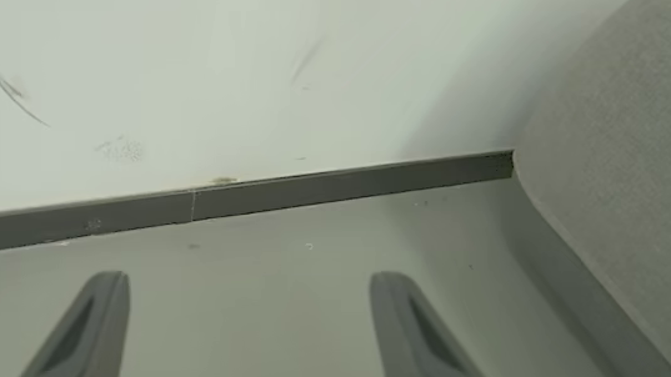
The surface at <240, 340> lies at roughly 54.8 cm from the camera.
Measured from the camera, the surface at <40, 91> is 47.5 cm away.
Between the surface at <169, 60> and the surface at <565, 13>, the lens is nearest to the surface at <169, 60>.
